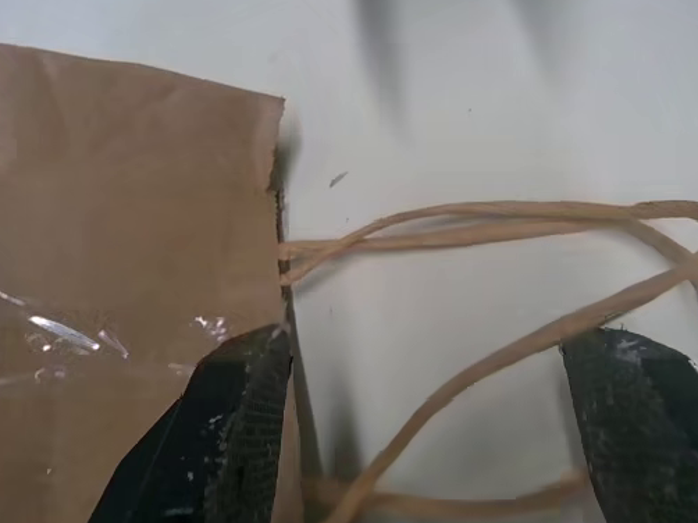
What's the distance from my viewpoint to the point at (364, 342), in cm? I'd say 13.5 cm.
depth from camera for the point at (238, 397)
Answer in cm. Close to 7.3 cm.
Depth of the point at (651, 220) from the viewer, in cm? It's 11.6 cm away.
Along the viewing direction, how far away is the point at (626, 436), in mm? 74 mm, roughly.
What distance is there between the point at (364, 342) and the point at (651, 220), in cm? It comes to 7.1 cm.
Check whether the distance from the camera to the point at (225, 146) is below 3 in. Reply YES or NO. NO
